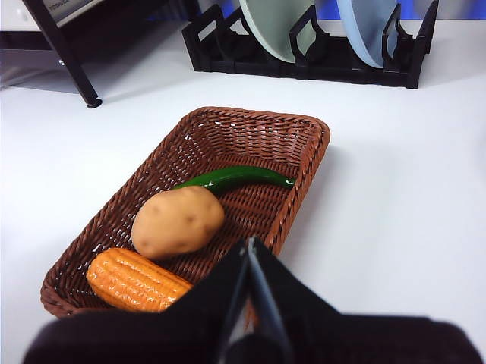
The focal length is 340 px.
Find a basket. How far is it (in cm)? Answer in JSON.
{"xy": [213, 138], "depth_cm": 45.6}
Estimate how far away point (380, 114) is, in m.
0.48
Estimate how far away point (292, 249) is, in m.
0.35
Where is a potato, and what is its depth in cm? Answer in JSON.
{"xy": [178, 221], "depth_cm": 31.3}
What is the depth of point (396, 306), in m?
0.30
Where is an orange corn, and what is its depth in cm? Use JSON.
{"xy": [125, 280], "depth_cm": 29.6}
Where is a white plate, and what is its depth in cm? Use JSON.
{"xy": [270, 19], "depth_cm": 55.1}
